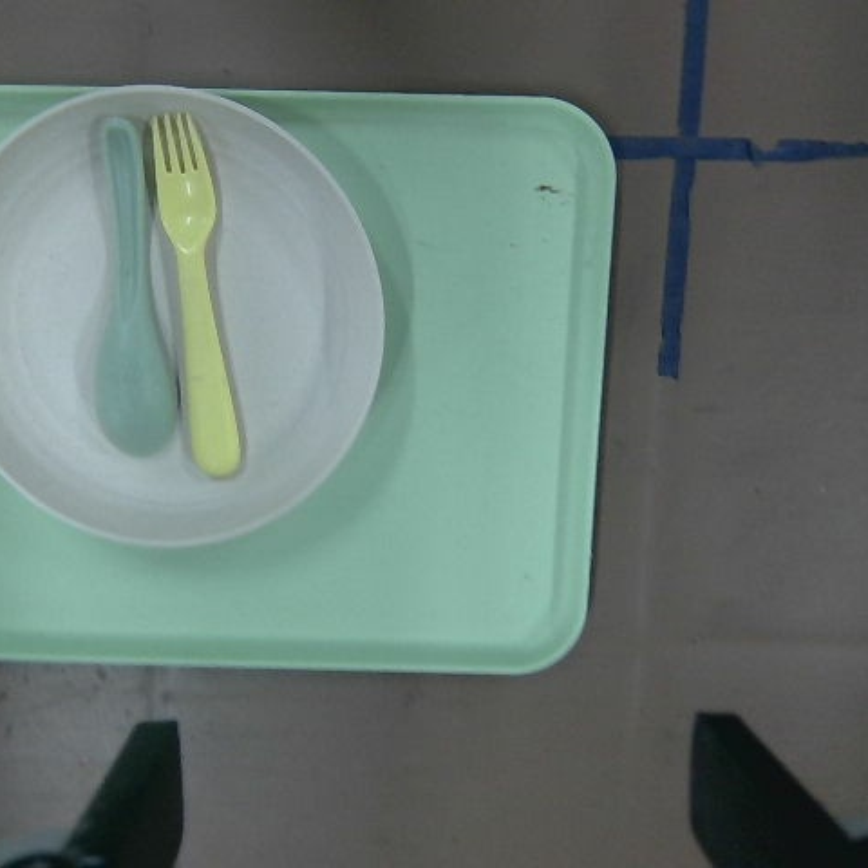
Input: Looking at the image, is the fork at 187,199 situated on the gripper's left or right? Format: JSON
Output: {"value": "left"}
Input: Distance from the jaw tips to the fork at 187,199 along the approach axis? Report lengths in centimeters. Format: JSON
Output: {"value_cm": 22.3}
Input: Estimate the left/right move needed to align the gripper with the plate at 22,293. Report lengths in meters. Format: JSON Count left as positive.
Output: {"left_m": 0.171}
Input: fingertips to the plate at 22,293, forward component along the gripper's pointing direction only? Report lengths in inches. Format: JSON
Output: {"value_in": 9.1}
